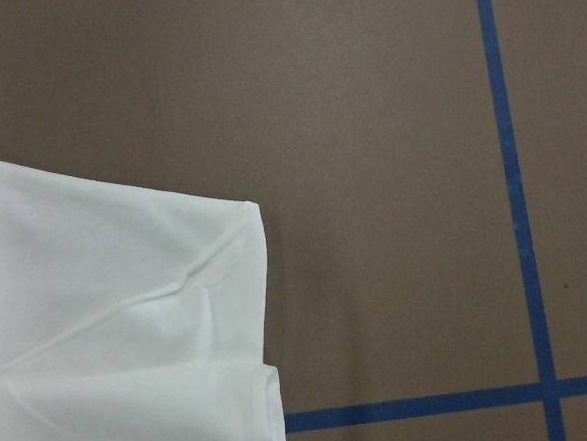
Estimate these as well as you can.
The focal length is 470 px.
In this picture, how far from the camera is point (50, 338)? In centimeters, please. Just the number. 24.6
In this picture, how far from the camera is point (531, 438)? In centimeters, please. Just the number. 25.5
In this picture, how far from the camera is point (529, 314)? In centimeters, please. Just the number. 26.7
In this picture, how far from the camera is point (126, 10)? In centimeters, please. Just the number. 28.2
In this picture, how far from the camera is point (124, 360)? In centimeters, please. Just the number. 24.7
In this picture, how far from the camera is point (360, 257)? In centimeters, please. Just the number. 26.6
